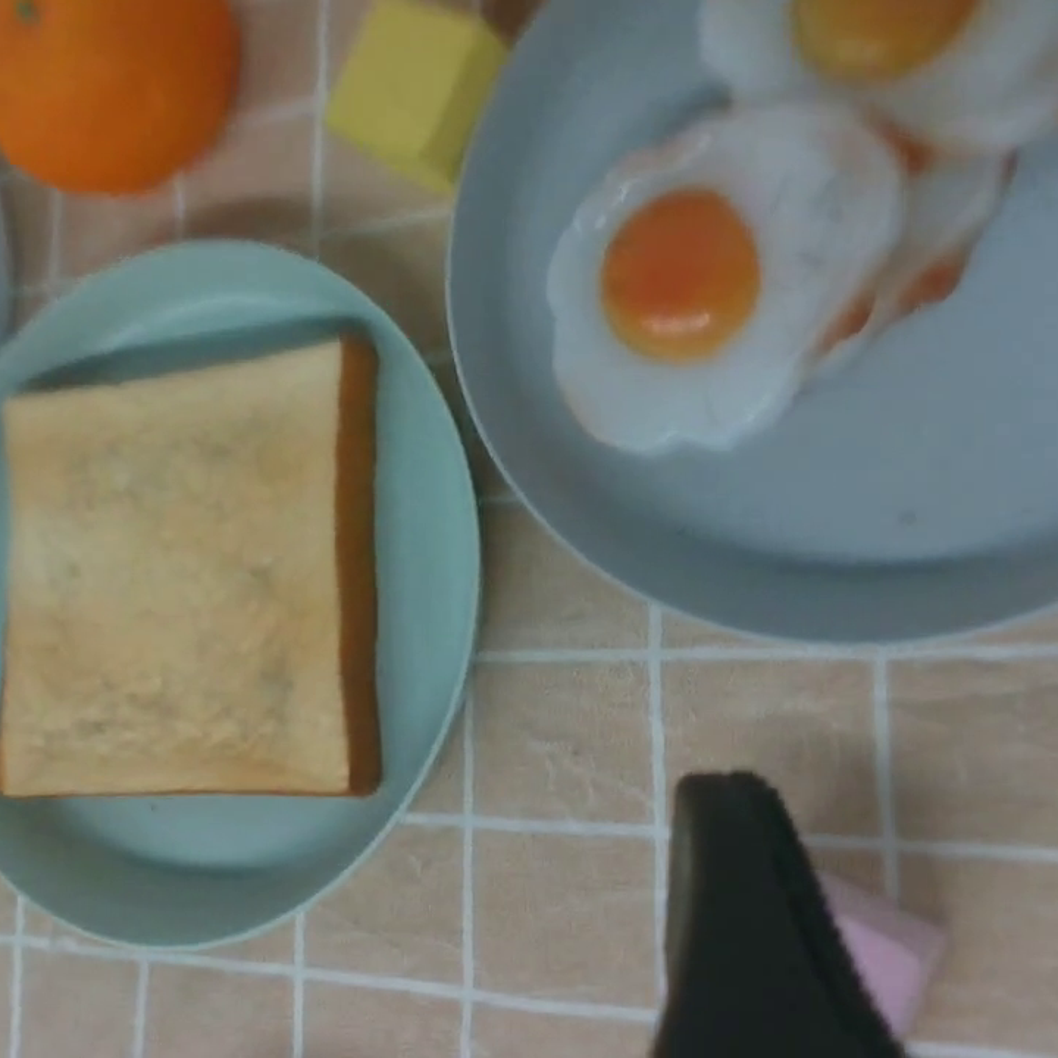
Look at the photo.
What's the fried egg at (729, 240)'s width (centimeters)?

about 8.6 cm

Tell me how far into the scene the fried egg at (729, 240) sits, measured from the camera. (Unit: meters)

about 0.288 m

